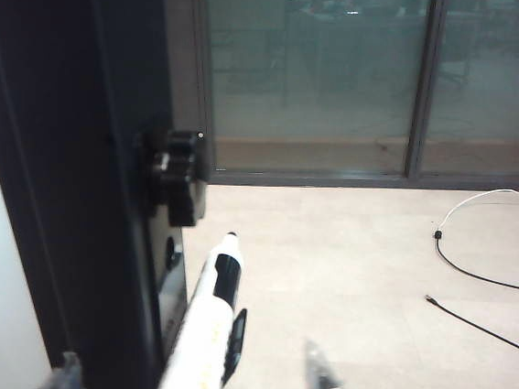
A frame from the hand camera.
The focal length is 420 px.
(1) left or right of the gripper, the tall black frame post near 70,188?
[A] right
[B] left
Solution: [B]
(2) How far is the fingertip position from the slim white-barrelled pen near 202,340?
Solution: 14 mm
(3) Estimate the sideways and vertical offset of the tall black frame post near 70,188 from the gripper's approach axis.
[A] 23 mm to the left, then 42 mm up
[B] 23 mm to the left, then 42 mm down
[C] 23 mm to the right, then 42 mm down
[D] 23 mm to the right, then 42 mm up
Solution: [A]
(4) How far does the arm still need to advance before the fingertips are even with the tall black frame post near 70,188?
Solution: 8 mm
